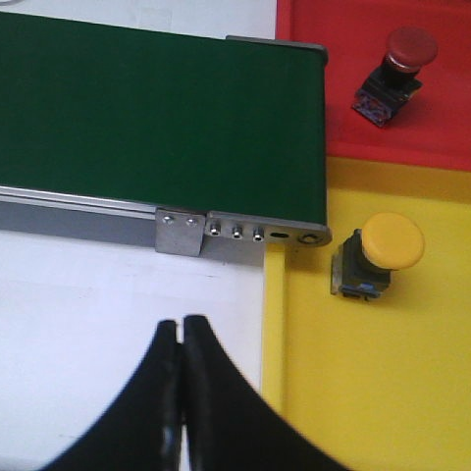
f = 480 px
How do I reposition the tool tip sideways and up or down so it's aimed at the yellow tray at pixel x=385, y=380?
13.7 centimetres right, 14.5 centimetres down

How far must the jaws travel forward to reach the level of the red tray at pixel x=444, y=130?
about 33.3 centimetres

Distance from the jaw tips to the yellow button at pixel x=393, y=242 along the approach axis?
about 17.6 centimetres

Should the end effector go left or right so it's aligned with the red tray at pixel x=444, y=130?
right

